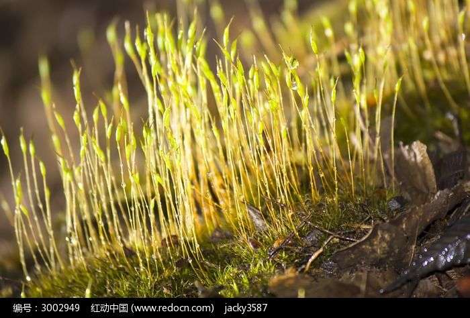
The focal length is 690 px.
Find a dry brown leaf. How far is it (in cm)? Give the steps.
Pixel: (399, 234)
Edges: (341, 268), (464, 191)
Span in pixels = sqrt((464 - 341)**2 + (268 - 191)**2) = 145 px
Real span ~ 2.4 cm
Distance = focal length * real span / span in pixels = 690 * 2.4 / 145 = 11.4 cm
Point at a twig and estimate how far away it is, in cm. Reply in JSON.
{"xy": [333, 233], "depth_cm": 11.7}
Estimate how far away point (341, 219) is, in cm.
12.3
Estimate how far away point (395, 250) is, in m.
0.113
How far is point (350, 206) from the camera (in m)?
0.126
